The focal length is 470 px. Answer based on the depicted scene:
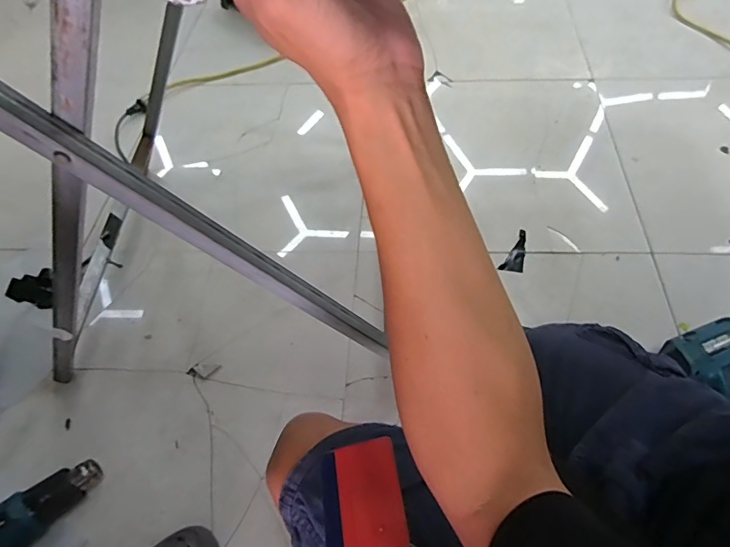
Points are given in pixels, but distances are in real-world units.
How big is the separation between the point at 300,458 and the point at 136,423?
1.574ft

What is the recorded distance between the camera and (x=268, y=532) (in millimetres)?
699

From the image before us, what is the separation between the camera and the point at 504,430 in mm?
231

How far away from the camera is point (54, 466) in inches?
29.89

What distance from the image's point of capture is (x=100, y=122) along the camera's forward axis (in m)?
1.31

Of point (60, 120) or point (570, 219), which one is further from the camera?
point (570, 219)

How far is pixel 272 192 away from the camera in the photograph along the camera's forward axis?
118.7 cm

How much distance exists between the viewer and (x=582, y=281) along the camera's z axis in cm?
90.5

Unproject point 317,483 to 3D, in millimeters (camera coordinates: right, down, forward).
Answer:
(-44, 198, 437)

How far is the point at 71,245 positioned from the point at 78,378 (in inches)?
17.18

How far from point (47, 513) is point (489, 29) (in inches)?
60.22

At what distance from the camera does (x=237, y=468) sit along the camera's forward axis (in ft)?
2.46

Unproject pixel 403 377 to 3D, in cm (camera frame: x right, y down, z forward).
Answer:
(2.1, 5.5, 24.3)

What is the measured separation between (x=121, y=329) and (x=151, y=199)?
58.1 cm

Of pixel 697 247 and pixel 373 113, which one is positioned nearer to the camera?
pixel 373 113

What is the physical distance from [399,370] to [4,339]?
0.95m

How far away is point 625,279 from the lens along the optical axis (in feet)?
2.94

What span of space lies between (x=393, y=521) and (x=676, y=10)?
1639 millimetres

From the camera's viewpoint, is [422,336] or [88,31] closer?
[422,336]

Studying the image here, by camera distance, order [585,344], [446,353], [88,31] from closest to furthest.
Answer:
[446,353] < [88,31] < [585,344]

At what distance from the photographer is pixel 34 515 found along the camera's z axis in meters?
0.69

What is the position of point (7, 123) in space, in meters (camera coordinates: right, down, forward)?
(-0.279, -0.117, 0.389)

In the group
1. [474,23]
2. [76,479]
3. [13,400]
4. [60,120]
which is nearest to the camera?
[60,120]
